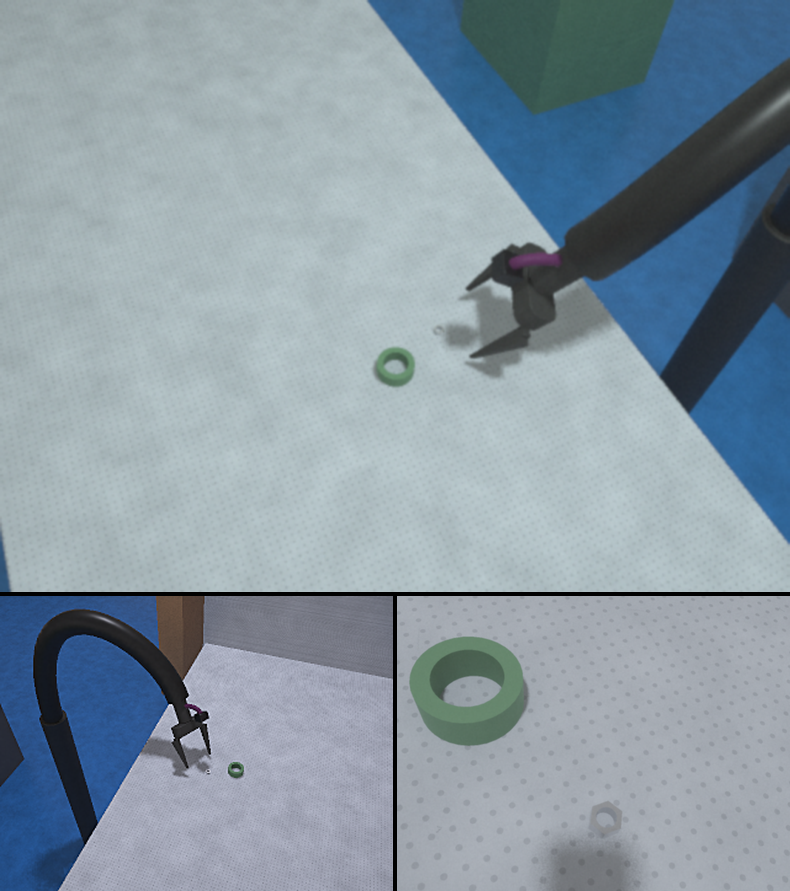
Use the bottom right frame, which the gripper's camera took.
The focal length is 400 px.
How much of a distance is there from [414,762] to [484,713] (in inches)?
1.52

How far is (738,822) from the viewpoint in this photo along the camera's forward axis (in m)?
0.178

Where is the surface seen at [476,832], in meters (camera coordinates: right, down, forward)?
(-0.048, 0.036, 0.160)

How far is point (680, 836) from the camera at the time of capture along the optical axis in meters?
0.171

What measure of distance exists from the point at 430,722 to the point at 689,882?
0.128 meters

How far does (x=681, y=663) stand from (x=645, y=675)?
2.4cm

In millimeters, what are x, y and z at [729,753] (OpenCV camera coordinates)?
(68, 5, 197)

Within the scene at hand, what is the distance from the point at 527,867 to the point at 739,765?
4.38 inches

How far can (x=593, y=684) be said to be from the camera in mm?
206

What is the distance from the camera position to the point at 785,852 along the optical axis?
0.174 metres

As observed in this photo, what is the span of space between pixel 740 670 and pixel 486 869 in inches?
6.73

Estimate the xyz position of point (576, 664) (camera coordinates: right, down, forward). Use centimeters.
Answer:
(-0.9, -4.2, 21.1)

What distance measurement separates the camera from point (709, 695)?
213 millimetres

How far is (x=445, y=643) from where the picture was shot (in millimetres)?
182

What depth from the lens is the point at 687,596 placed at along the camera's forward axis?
0.825ft

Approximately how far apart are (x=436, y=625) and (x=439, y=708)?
0.233 feet

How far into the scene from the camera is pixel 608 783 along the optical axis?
179 mm

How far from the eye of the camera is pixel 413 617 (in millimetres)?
212
